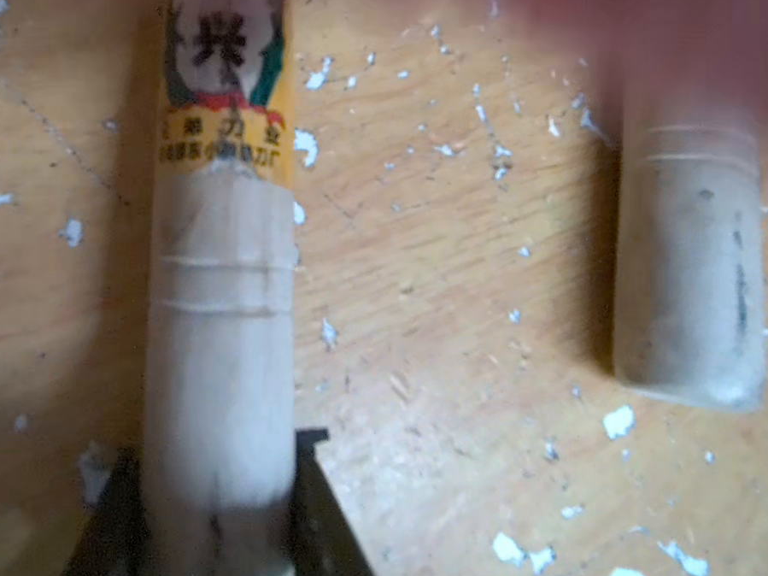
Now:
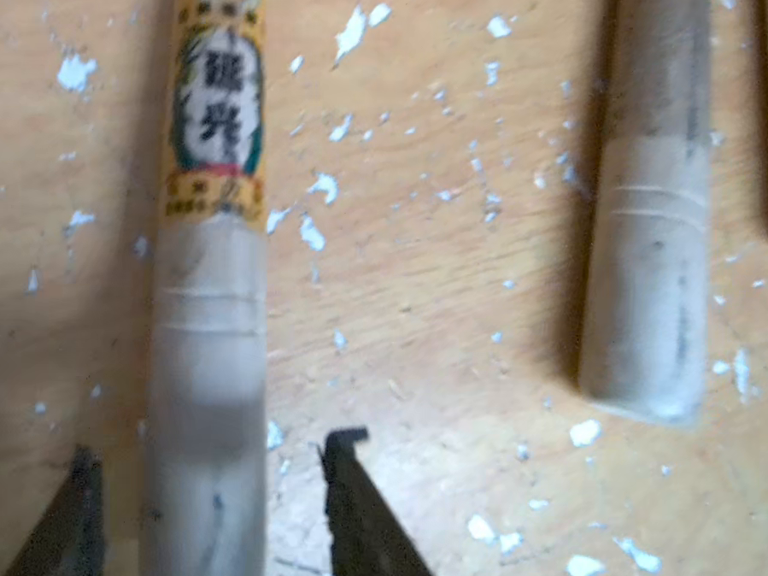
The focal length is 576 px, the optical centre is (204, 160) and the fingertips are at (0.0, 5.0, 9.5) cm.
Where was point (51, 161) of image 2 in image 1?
out of view
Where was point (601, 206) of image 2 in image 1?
[629, 154]
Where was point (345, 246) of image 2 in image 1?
[331, 217]
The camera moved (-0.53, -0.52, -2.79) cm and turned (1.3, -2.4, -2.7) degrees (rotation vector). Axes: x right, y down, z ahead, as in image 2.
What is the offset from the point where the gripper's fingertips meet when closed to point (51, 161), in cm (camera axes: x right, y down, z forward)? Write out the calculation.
In image 1: out of view, so can't triangulate
Depth by eye ≈ 13.0 cm
Right of the camera = (x - centre x) · depth / focal length = (51 - 204) · 13.0 / 576 = -3.5 cm
Down from the camera = (y - centre y) · depth / focal length = (161 - 160) · 13.0 / 576 = 0.0 cm
From the fingertips = (right, down, depth) - fingertips = (-3.5, 0.0, 13.0) - (0.0, 5.0, 9.5) = (-3.5, -5.0, 3.5) cm
Between the fingers? no
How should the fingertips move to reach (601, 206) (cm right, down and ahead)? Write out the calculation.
In image 1: (629, 154)
Lens distortion: small
Without the rotation = (629, 154) rotated by (-1.3, 2.4, 2.7) degrees = (667, 188)
Parallax in x = 667 - 601 = 66 px
Pixels from centre = 667 - 204 = 463 px
Depth = (focal length · move right - pixels from centre · move ahead) / parallax = (576 · (-0.53) - 463 · (-2.79)) / 66 = (-305.28 - (-1291.77)) / 66 = 986.49 / 66 = 14.9 cm
Right of the camera = (x - centre x) · depth / focal length = (601 - 204) · 14.9 / 576 = 10.3 cm
Down from the camera = (y - centre y) · depth / focal length = (206 - 160) · 14.9 / 576 = 1.2 cm
From the fingertips = (right, down, depth) - fingertips = (10.3, 1.2, 14.9) - (0.0, 5.0, 9.5) = (10.3, -3.8, 5.4) cm
Between the fingers? no
